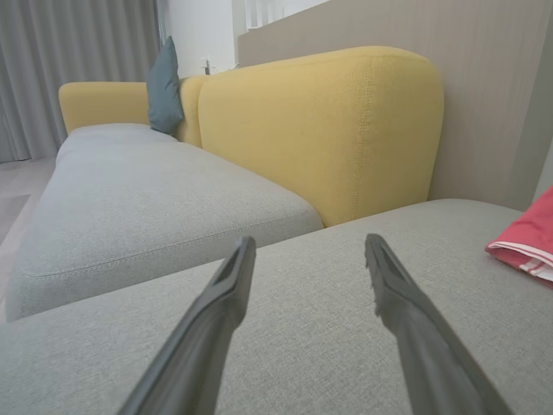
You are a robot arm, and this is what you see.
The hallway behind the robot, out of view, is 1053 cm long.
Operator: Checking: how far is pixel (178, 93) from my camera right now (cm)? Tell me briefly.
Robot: Depth: 163.5cm.
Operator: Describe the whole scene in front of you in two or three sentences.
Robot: I am looking low across a grey-cushioned sofa with a yellow backrest, and a blue-grey pillow leans at its far end. A folded piece of red cloth with white trim lies at the right edge, and there is a curtain in the background on the left. My two gripper fingers are visible at the bottom of the view.
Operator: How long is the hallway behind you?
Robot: The hallway behind me is 1053 cm long.
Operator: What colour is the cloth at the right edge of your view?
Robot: The cloth is red with white trim.
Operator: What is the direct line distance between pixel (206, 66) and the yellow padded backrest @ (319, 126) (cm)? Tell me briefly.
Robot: Looks like 180.0cm.
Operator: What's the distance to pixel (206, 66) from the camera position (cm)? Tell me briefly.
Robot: I'd estimate 213.2cm.
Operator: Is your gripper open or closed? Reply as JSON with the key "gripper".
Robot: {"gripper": "open"}
